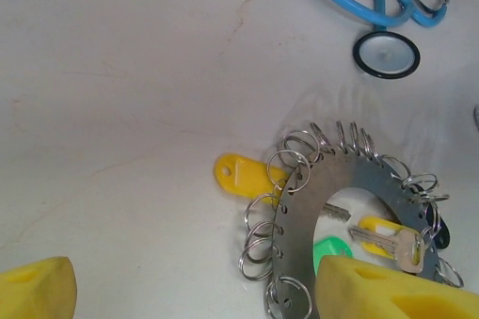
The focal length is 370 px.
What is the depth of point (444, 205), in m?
0.272
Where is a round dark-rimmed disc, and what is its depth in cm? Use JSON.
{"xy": [384, 54], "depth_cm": 27.8}
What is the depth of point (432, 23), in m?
0.343
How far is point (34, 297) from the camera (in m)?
0.073
